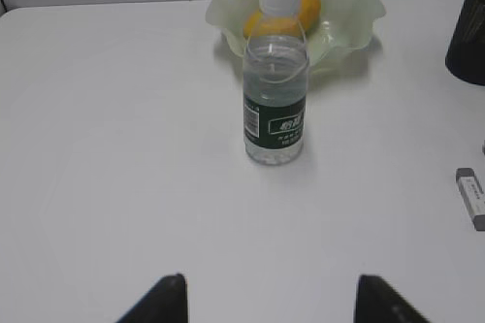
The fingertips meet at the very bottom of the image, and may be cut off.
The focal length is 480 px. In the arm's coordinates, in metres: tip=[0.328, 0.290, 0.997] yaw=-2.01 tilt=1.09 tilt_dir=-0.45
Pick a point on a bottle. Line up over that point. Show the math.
Bottle: at (274, 55)
Where the gripper would land: below the image
Offset right in the image ≈ 0.011 m
Offset up in the image ≈ 0.286 m
Image right, in the arm's axes = (cos(yaw), sin(yaw)) = (cos(-2.01), sin(-2.01)) = (-0.425, -0.905)
Image up, in the arm's axes = (-sin(yaw), cos(yaw)) = (0.905, -0.425)
Move = offset right × image right + offset up × image up = 0.011 × (-0.425, -0.905) + 0.286 × (0.905, -0.425) = (0.254, -0.132) m
Goal = tip + move = (0.328, 0.290) + (0.254, -0.132) = (0.582, 0.158) m
Distance to move = √(0.254² + (-0.132)²) = 0.286 m
Lined up already (within 0.02 m)? 0.286 ≥ 0.02, so no
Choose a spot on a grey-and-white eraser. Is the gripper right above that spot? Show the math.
Grey-and-white eraser: at (470, 189)
Where the gripper would land: below the image
Offset right in the image ≈ 0.195 m
Offset up in the image ≈ 0.234 m
Image right, in the arm's axes = (cos(yaw), sin(yaw)) = (cos(-2.01), sin(-2.01)) = (-0.425, -0.905)
Image up, in the arm's axes = (-sin(yaw), cos(yaw)) = (0.905, -0.425)
Move = offset right × image right + offset up × image up = 0.195 × (-0.425, -0.905) + 0.234 × (0.905, -0.425) = (0.129, -0.276) m
Goal = tip + move = (0.328, 0.290) + (0.129, -0.276) = (0.457, 0.014) m
Distance to move = √(0.129² + (-0.276)²) = 0.305 m
Lined up (within 0.02 m)? 0.305 ≥ 0.02, so no
